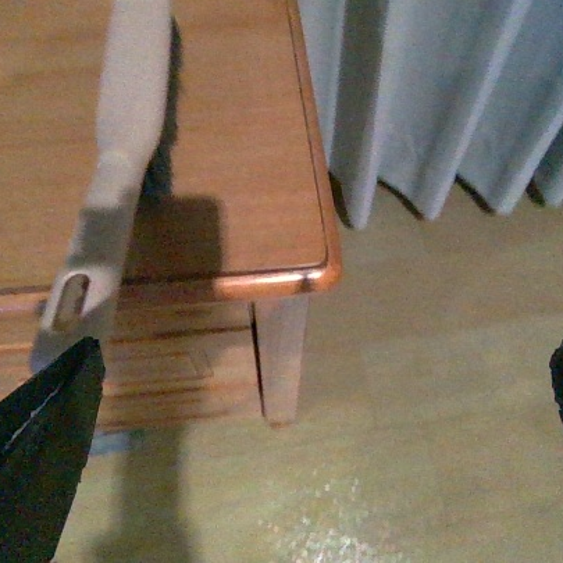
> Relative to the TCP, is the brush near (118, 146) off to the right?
nope
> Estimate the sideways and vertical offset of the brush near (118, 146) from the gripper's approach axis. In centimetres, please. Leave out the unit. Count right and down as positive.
(-9.0, 3.3)
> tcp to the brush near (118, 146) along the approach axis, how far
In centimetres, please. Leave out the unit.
19.3
